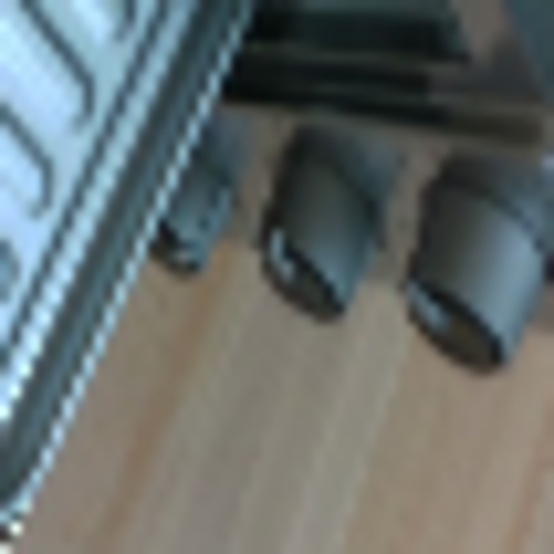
Operator: From the camera, how far is the oven pan seen at (x=5, y=78)? In cm, please. Digits only.
Robot: 35.0
Operator: Tell me the distance from the viewpoint to the surface at (x=371, y=47). In cm, please. Digits only.
Robot: 36.7
Operator: Tell me the distance between the camera and the surface at (x=224, y=465). In cm, please. Digits only.
Robot: 54.1
Operator: Check whether the surface at (x=203, y=277) lies at a greater depth than the surface at (x=350, y=277). True or false?
Robot: True
Operator: Using depth, how far is the surface at (x=371, y=47) from the oven pan seen at (x=5, y=78)? In cm, please. Digits only.
Robot: 10.2
